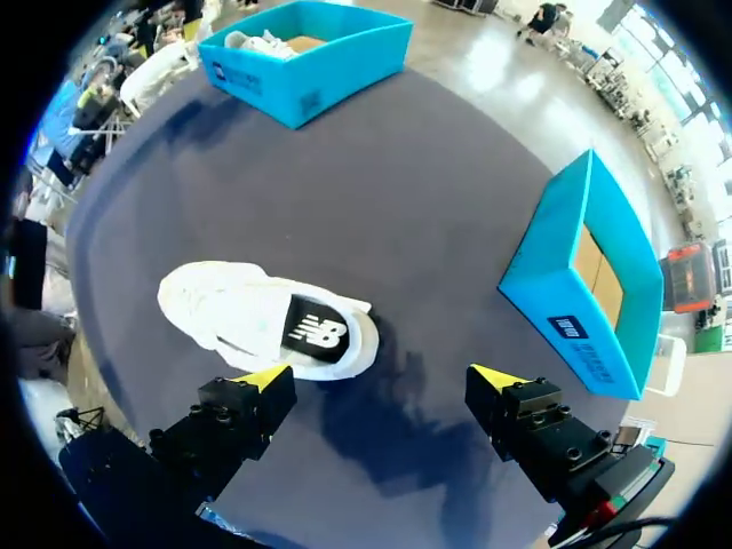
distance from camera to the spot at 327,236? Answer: 0.306 meters
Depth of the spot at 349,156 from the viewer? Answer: 0.330 meters
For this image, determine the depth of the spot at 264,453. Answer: 0.243 meters
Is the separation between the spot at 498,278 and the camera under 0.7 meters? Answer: yes
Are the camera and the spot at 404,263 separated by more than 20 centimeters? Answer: yes
